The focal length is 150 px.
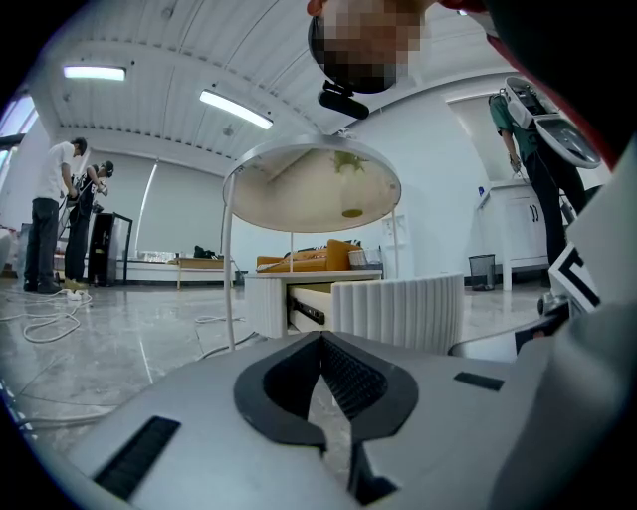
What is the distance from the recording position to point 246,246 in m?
3.06

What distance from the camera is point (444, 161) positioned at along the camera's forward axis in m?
1.28

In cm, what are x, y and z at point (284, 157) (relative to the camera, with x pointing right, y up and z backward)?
(-7.0, 19.9, -26.6)

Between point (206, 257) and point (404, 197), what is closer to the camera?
point (404, 197)

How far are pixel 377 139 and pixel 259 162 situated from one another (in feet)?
7.80

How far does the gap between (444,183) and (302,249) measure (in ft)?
7.46

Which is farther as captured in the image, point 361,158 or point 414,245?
point 414,245

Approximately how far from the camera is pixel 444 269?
1.32 meters

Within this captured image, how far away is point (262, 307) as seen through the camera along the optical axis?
1.048 feet

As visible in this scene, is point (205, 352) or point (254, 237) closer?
point (205, 352)

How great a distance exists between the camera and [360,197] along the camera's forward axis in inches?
18.18

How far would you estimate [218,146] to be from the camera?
231.9cm

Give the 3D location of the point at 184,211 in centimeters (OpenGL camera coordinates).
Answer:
(-261.8, 89.5, -229.9)

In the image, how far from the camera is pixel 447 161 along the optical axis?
4.130 feet

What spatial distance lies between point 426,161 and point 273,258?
2.68 m

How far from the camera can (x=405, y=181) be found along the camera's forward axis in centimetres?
159.1

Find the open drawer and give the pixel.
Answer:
(396, 308)

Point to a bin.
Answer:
(481, 269)

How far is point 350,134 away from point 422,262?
1.49 meters
